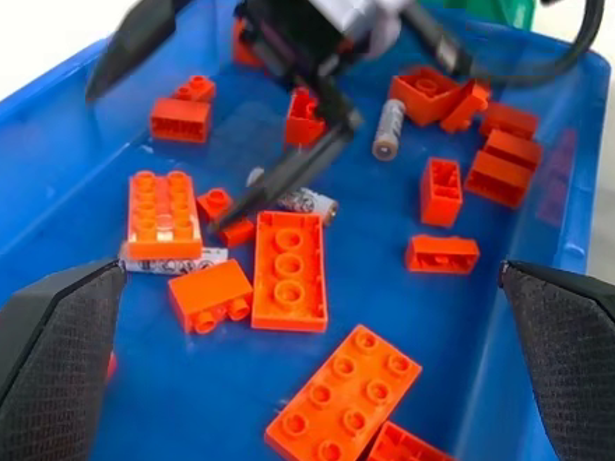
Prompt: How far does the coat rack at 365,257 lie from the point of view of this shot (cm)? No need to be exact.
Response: Not in view.

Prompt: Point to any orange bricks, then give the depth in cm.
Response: 291,268, 23 centimeters

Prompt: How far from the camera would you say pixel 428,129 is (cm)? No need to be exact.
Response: 33 centimeters.

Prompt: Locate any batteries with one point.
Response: 389,129

